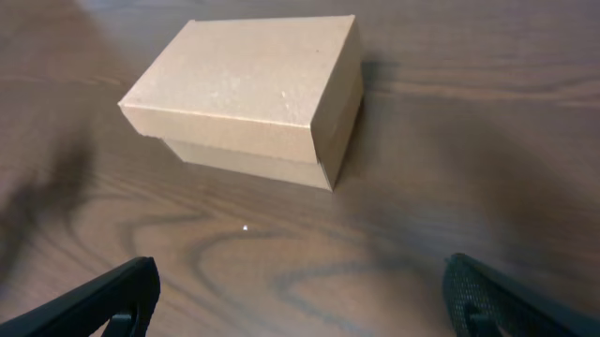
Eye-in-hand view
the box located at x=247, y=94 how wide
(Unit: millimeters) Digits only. 216
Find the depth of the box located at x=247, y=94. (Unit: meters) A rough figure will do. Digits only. 0.25
